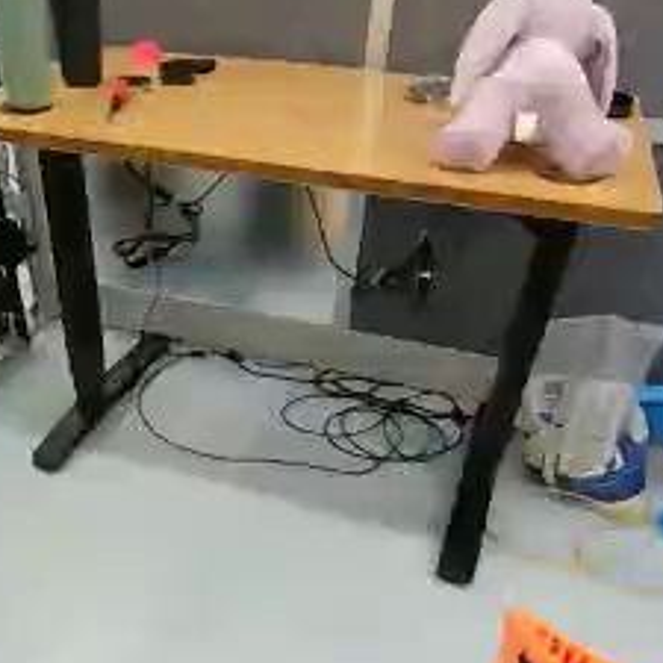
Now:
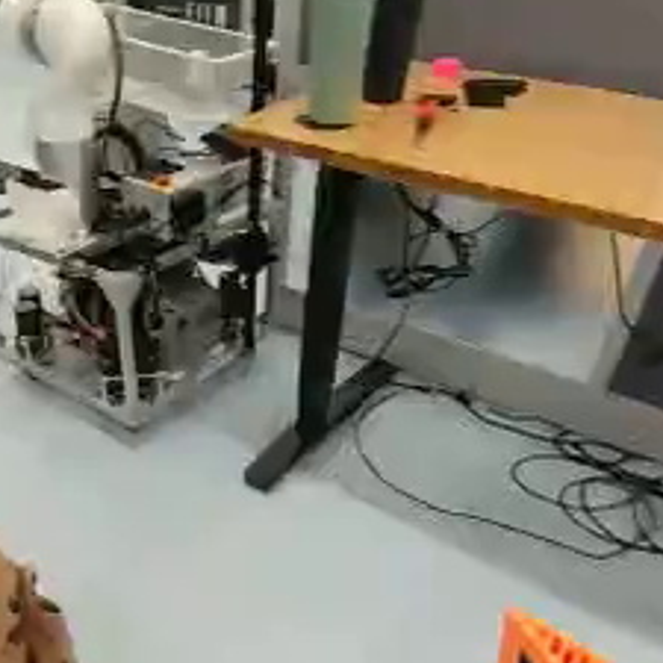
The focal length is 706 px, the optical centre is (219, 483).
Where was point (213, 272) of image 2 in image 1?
out of view
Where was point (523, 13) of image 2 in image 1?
out of view
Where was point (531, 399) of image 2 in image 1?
[291, 348]
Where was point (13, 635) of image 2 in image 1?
out of view
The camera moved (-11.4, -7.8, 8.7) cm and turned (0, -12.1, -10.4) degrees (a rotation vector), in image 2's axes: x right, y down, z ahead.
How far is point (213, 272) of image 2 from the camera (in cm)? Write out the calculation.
In image 1: out of view, so can't triangulate
Depth ≈ 164.5 cm
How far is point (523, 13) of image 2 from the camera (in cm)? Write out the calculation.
In image 1: out of view, so can't triangulate
Depth ≈ 127.1 cm
